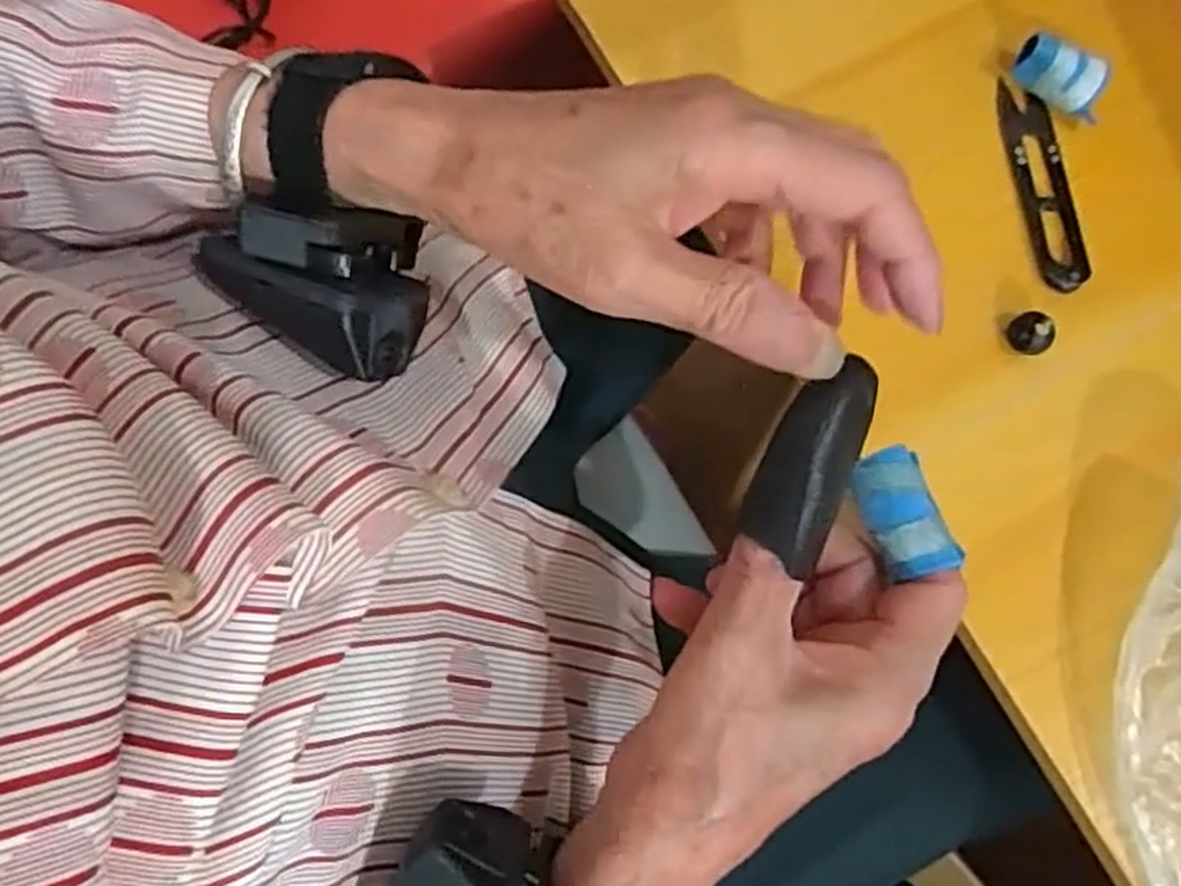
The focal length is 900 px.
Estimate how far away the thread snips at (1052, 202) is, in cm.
39.0
